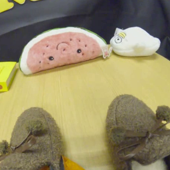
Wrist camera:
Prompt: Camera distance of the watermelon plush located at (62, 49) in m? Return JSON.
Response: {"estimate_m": 0.369}

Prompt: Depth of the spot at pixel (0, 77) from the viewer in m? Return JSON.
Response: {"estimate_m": 0.329}

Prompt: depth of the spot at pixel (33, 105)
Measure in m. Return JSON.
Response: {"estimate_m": 0.255}

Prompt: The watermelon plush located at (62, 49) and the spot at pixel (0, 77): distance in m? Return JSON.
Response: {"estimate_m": 0.225}

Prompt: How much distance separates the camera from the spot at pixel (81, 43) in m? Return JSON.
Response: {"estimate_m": 0.379}

